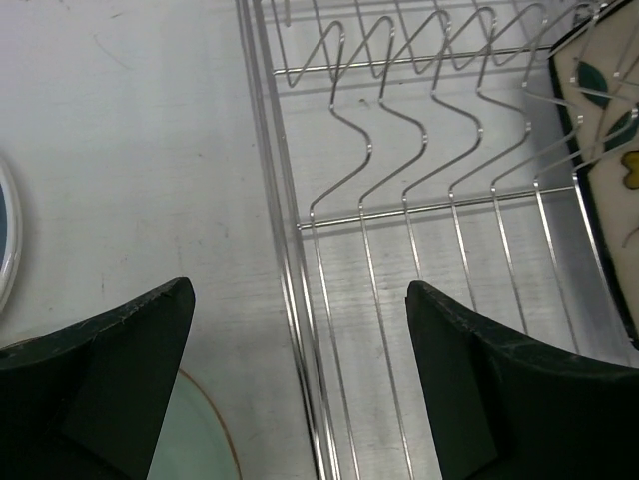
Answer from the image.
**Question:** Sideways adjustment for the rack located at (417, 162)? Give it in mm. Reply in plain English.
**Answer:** In the left-right direction, the rack located at (417, 162) is displaced from the claw by 82 millimeters to the right.

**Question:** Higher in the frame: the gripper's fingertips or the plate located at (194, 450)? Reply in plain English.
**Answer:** In the frame, the gripper's fingertips appear higher than the plate located at (194, 450).

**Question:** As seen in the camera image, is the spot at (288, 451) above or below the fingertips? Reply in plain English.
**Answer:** The spot at (288, 451) appears below the fingertips in the camera image.

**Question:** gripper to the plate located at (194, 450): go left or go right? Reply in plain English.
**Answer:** The plate located at (194, 450) lies to the gripper's left.

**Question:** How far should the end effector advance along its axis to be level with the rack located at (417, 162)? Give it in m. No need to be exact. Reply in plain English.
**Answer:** The axial distance from the jaws to the rack located at (417, 162) is 0.15 meters.

